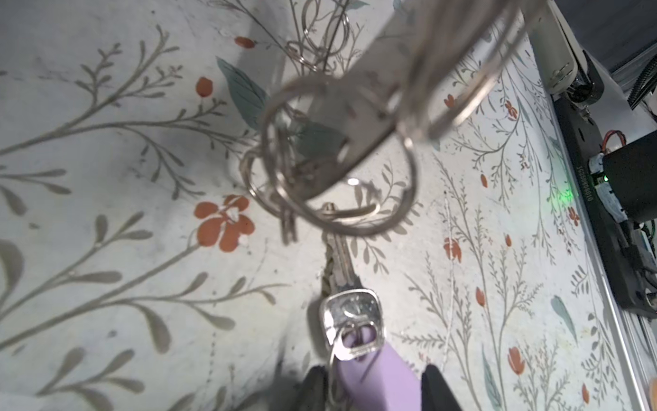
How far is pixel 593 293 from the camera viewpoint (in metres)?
0.199

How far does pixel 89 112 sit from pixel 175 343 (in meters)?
0.068

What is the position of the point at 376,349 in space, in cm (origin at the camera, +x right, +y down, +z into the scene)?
(1.7, 4.6, 11.0)

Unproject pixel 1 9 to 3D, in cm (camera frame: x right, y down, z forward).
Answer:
(-9.2, -5.3, 10.5)

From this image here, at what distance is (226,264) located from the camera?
0.342ft

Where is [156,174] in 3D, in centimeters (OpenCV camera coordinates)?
(-5.1, -0.9, 10.5)

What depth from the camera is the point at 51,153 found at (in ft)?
0.315

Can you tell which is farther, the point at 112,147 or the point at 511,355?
the point at 511,355

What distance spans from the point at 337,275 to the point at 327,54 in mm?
105

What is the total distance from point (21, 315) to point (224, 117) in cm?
7.3

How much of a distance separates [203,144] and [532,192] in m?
0.209

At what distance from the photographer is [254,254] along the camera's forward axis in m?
0.109

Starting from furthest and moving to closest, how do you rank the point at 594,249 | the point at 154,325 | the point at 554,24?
1. the point at 554,24
2. the point at 594,249
3. the point at 154,325

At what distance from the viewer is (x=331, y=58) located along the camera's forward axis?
16.3 cm

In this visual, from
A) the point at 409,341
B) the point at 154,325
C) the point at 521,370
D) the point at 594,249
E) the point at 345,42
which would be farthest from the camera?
the point at 594,249

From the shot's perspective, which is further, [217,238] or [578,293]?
[578,293]

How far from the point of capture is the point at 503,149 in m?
0.211

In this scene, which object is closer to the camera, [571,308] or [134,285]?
[134,285]

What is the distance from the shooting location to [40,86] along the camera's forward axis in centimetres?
10.1

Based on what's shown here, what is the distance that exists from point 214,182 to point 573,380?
0.199 m

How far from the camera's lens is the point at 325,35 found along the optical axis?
168mm

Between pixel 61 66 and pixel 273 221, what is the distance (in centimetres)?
7.4

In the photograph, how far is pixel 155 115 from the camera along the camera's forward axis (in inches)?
4.42
